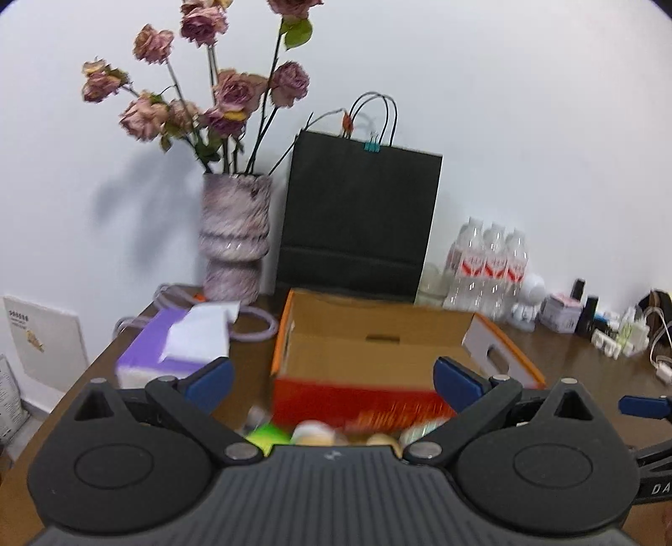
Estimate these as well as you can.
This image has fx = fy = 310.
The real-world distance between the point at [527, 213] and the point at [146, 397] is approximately 78.6 centimeters.
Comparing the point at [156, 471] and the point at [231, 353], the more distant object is the point at [231, 353].
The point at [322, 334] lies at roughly 50.7 centimeters from the camera.
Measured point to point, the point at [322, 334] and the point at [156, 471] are 46.4 centimeters apart.
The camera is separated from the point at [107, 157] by 53.4 centimeters.
